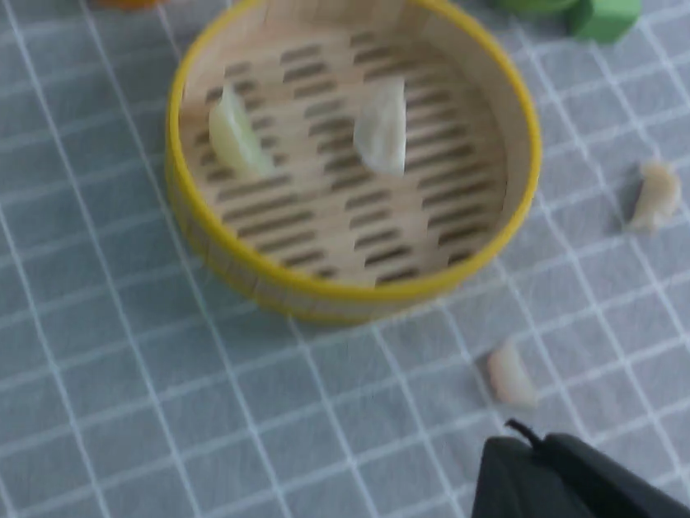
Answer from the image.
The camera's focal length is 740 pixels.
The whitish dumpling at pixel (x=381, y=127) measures 3.2 cm across.
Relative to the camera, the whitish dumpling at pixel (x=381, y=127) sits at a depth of 45.3 cm.
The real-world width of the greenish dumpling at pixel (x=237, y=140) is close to 2.7 cm.
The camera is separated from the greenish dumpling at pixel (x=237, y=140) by 44.2 cm.
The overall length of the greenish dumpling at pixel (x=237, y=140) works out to 5.0 cm.
